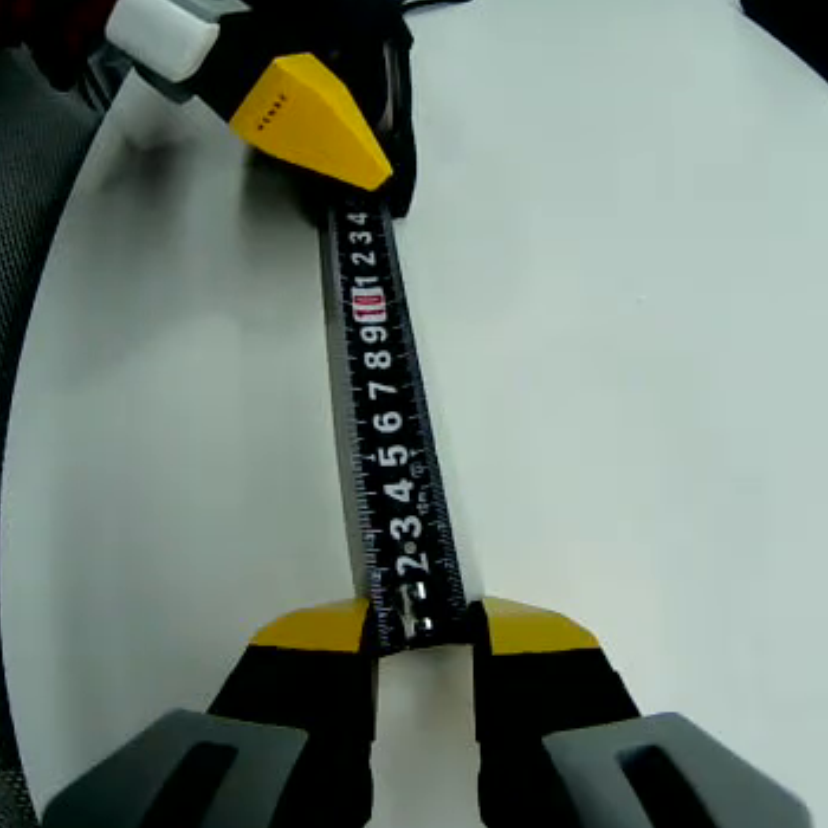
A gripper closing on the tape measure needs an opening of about 2.4 cm.
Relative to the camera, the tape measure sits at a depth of 13.1 cm.
